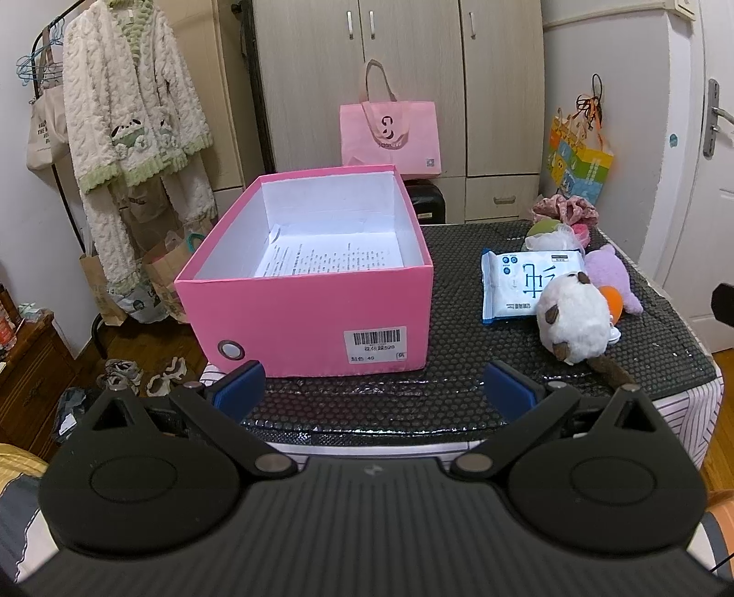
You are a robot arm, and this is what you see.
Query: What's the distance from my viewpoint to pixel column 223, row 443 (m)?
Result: Pixel column 223, row 443 sits about 0.064 m away.
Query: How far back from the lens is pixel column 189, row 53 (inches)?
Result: I'd say 37.3 in.
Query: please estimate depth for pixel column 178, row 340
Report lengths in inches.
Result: Maybe 52.0 in.
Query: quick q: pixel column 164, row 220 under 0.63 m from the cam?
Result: no
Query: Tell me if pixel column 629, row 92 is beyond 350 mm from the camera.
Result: yes
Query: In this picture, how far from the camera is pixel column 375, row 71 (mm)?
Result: I'd say 1004 mm.
